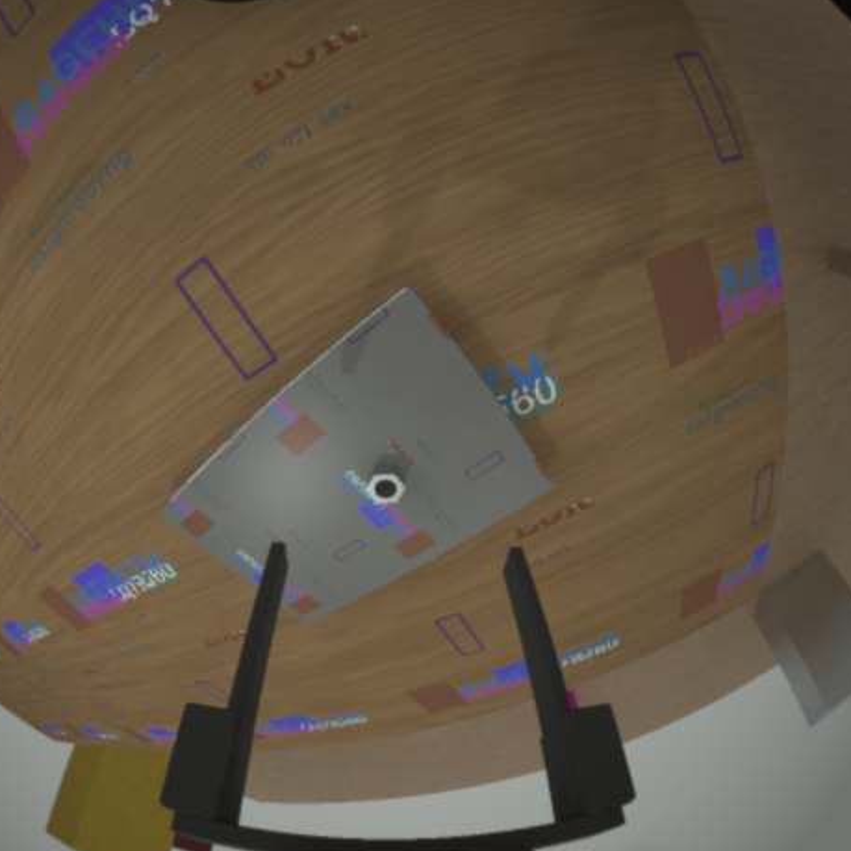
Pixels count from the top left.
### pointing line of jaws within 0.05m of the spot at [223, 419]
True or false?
false

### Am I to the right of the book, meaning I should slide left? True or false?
true

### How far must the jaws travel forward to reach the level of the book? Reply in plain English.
Ignoring sideways offset, the book is ahead of the fingertips along the gripper's axis by 0.077m.

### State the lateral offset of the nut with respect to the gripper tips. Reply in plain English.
To be in line with the nut, the fingertips should slide 0.004m left.

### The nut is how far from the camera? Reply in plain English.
In camera coordinates, the nut has a depth of 0.238m.

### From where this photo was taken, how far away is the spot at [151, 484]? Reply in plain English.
In camera coordinates, the spot at [151, 484] has a depth of 0.271m.

